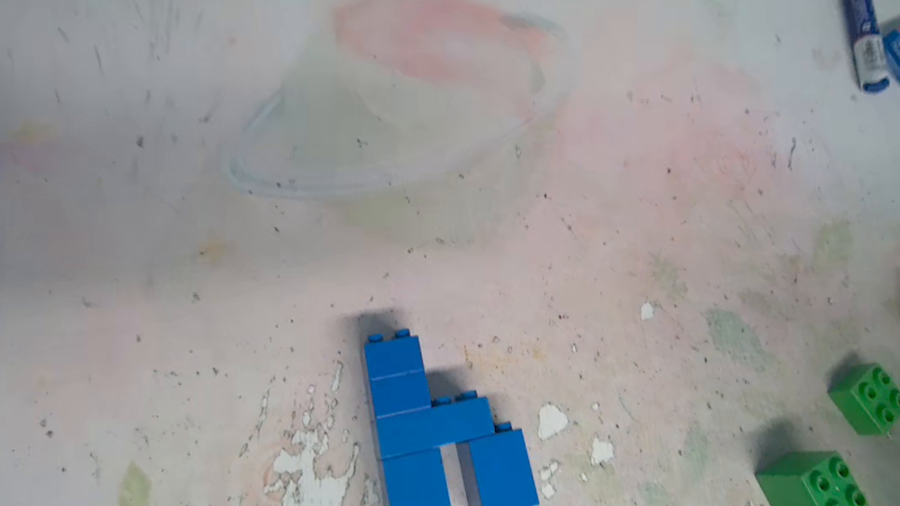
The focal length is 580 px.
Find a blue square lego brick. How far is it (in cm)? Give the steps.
Location: (413, 476)
Endpoints: (387, 502), (448, 489)
Apparent size = √((448 − 387)² + (502 − 489)²) = 62 px
Real size ≈ 3.2 cm
Distance from the camera = focal length × real size / apparent size = 580 × 3.2 / 62 = 29.9 cm
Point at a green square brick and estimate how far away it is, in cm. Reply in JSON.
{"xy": [808, 483], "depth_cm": 33.1}
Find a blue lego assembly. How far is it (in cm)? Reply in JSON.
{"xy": [419, 425], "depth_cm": 31.1}
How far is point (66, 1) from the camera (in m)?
0.387
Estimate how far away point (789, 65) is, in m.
0.474
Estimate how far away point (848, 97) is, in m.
0.474
